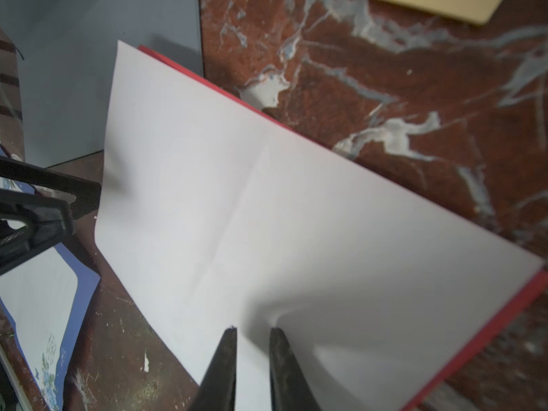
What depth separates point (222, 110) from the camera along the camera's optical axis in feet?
0.318

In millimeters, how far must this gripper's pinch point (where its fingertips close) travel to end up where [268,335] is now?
6

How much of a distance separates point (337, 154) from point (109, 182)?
13.3cm

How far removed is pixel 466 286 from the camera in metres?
0.070

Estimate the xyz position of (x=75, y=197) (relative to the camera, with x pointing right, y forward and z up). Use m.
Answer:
(-0.130, 0.139, 0.005)

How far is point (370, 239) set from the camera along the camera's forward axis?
0.259 ft

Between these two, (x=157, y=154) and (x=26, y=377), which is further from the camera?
(x=26, y=377)

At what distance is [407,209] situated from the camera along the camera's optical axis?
0.244 ft

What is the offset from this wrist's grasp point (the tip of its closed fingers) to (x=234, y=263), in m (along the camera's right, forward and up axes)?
(-0.009, 0.006, 0.027)

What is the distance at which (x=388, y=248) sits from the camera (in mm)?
77

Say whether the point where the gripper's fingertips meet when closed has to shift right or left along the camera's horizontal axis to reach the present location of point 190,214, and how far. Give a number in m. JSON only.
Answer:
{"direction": "left", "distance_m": 0.032}

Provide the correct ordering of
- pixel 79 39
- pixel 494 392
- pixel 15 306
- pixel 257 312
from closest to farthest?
pixel 494 392
pixel 257 312
pixel 79 39
pixel 15 306

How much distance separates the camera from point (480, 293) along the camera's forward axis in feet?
0.227

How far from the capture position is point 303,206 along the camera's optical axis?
0.286ft

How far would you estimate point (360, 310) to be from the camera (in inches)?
3.20

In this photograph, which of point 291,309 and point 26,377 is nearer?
point 291,309

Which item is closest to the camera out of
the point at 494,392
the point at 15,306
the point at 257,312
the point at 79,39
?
the point at 494,392

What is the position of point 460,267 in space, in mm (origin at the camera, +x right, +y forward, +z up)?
(52, 70, -16)

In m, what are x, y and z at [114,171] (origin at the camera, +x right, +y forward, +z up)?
(-0.095, 0.128, 0.019)

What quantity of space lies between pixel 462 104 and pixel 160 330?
0.530ft

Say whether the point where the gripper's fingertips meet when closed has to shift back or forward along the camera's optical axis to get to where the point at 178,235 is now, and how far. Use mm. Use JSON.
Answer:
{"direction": "forward", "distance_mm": 18}

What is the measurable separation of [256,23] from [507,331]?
0.411 feet

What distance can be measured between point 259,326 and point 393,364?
1.93 inches

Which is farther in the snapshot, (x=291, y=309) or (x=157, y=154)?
(x=157, y=154)

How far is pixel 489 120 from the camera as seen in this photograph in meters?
0.068

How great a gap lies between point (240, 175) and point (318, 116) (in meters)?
0.037
